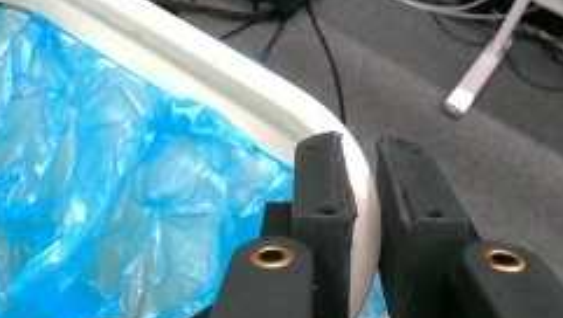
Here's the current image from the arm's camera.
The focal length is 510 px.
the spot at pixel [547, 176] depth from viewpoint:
54.9 inches
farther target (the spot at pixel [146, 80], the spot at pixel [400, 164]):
the spot at pixel [146, 80]
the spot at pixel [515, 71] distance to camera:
66.3 inches
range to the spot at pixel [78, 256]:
6.8 inches
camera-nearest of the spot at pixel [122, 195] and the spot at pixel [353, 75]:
the spot at pixel [122, 195]
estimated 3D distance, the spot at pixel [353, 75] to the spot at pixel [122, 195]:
56.8 inches
